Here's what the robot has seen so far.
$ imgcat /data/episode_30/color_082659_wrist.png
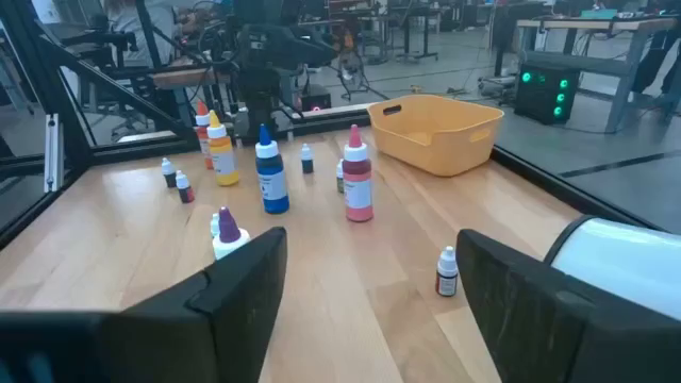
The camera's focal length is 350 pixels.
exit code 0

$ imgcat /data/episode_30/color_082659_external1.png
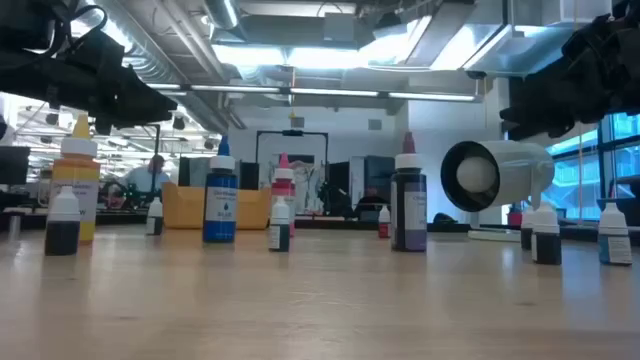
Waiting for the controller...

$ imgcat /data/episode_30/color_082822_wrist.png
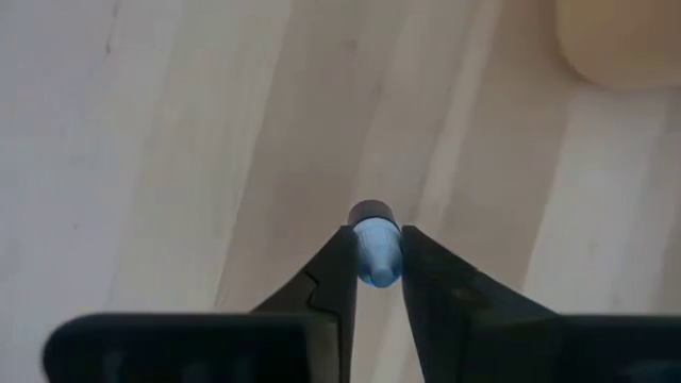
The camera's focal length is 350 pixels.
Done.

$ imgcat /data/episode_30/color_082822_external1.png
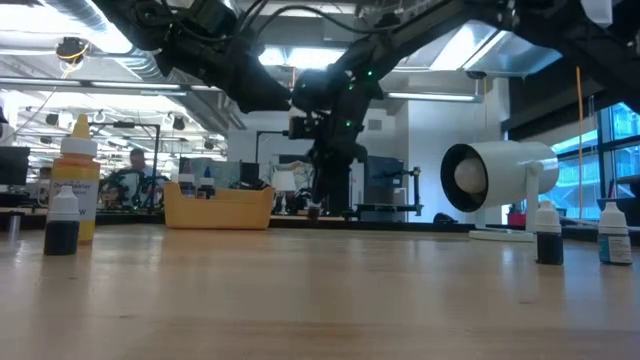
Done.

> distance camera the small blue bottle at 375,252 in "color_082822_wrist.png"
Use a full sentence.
Measured from the camera, the small blue bottle at 375,252 in "color_082822_wrist.png" is 10 cm away.
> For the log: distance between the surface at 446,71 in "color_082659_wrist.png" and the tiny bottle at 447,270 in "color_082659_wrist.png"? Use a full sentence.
From the surface at 446,71 in "color_082659_wrist.png" to the tiny bottle at 447,270 in "color_082659_wrist.png" it is 377 cm.
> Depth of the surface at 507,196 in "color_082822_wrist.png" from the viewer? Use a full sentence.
The distance from the camera to the surface at 507,196 in "color_082822_wrist.png" is 16 cm.
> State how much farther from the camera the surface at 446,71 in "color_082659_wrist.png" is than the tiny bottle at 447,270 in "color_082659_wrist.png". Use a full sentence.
The range offset of the surface at 446,71 in "color_082659_wrist.png" beyond the tiny bottle at 447,270 in "color_082659_wrist.png" is 338 cm.
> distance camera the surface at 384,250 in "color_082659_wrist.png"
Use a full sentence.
The surface at 384,250 in "color_082659_wrist.png" has a depth from the camera of 37 cm.
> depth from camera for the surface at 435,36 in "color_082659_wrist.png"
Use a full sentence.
The z-distance from the camera to the surface at 435,36 in "color_082659_wrist.png" is 387 cm.
